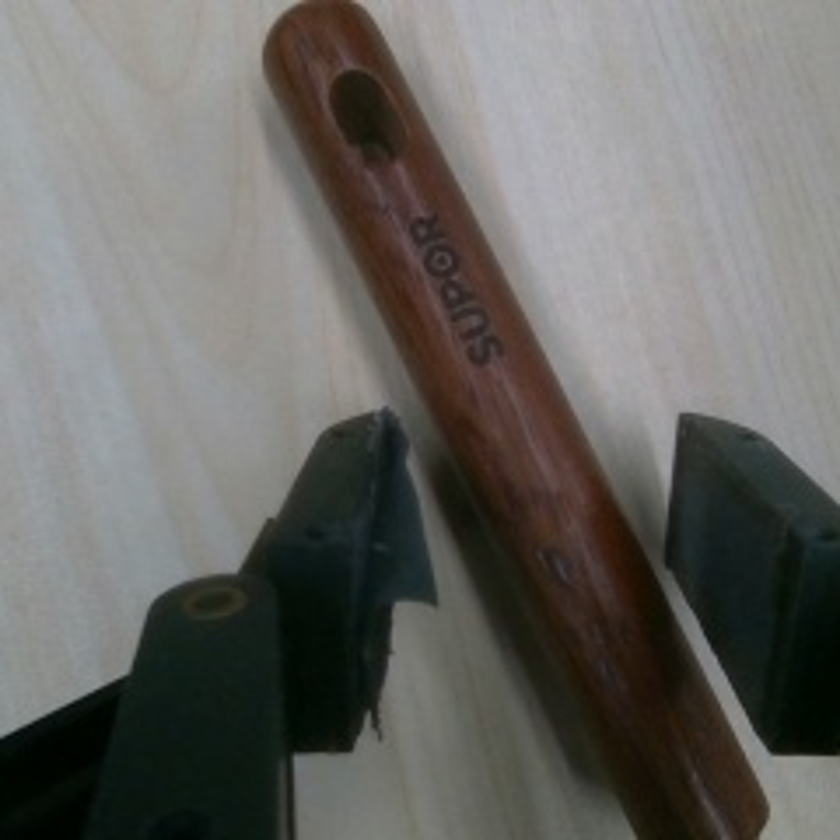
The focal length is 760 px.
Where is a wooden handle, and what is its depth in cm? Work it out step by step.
Pixel: (442, 292)
Endpoints: (455, 455), (565, 401)
Size in pixels = sqrt((565 - 455)**2 + (455 - 401)**2) = 123 px
Physical size ~ 1.6 cm
Depth = focal length * physical size / size in pixels = 760 * 1.6 / 123 = 9.9 cm
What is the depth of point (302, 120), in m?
0.107
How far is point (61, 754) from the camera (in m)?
0.060
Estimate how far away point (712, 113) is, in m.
0.124
